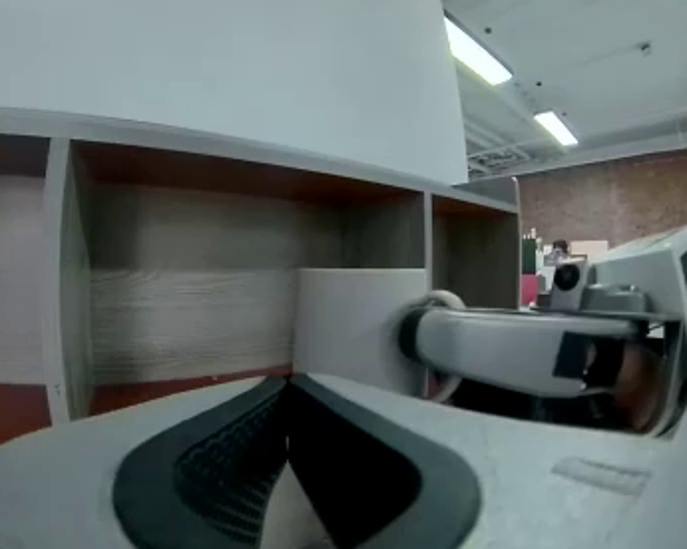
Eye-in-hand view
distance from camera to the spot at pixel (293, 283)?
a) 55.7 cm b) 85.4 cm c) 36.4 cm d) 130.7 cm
c)
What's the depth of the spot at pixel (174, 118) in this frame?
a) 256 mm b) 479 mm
a)
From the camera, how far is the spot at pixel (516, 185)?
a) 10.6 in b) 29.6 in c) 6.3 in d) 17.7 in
d)
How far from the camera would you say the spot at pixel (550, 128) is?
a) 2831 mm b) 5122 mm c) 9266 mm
a)
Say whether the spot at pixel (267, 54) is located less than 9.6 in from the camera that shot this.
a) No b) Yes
a)
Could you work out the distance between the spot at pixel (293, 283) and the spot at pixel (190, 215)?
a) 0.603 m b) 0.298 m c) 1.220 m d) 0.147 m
d)
